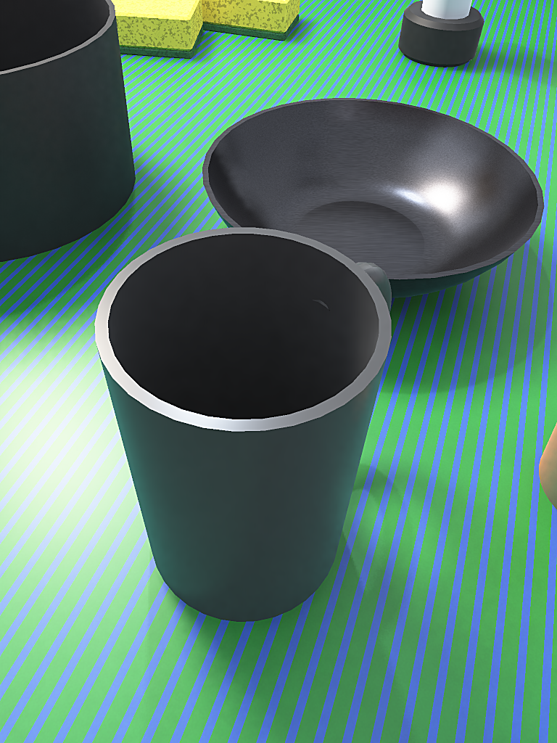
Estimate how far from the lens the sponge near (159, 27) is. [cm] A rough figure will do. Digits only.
50
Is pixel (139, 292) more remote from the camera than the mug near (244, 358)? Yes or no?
no
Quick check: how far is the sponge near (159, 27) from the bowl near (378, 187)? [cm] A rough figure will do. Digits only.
27
